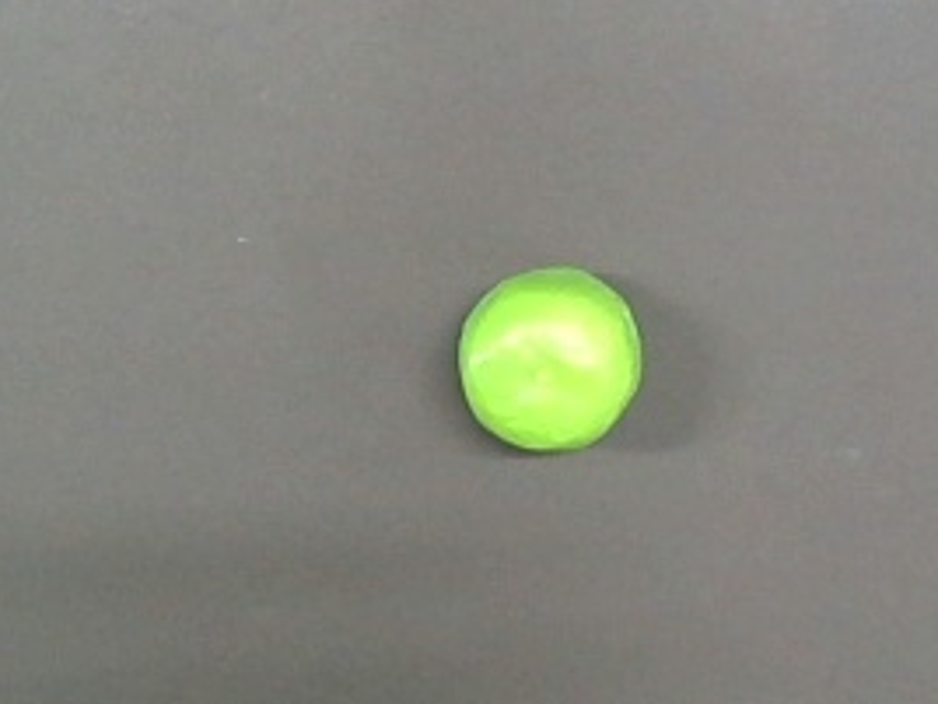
The distance between the lens and the green ball is 0.543 m.
The green ball is approximately 0.073 m in width.
